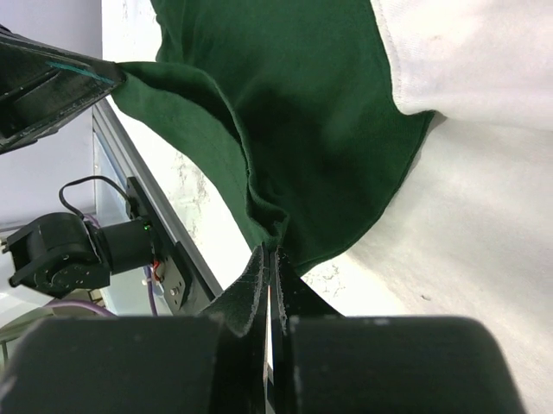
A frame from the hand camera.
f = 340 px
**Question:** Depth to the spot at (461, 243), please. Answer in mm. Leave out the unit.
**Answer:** 144

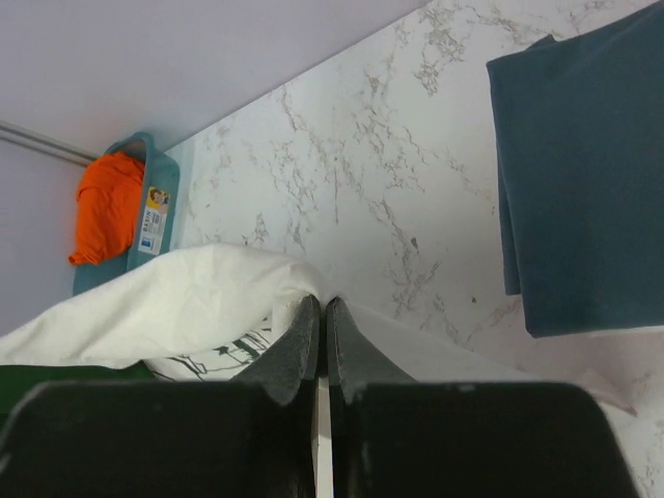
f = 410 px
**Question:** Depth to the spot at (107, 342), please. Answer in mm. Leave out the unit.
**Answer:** 221

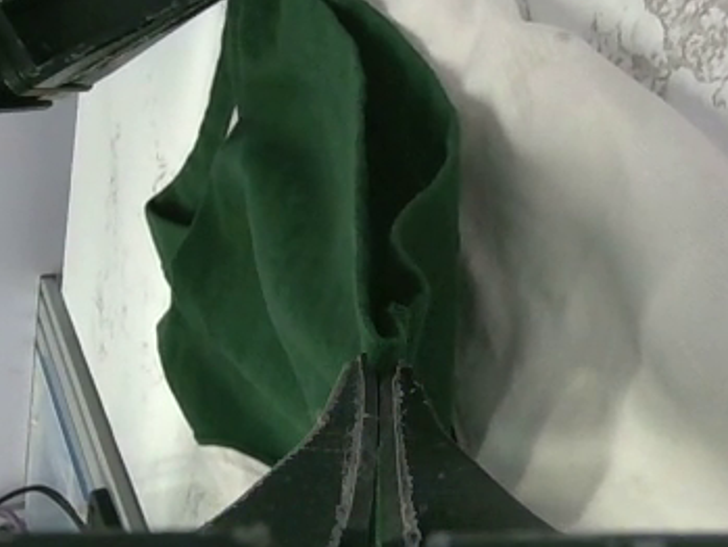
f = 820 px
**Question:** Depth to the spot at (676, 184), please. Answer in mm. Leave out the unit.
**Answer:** 147

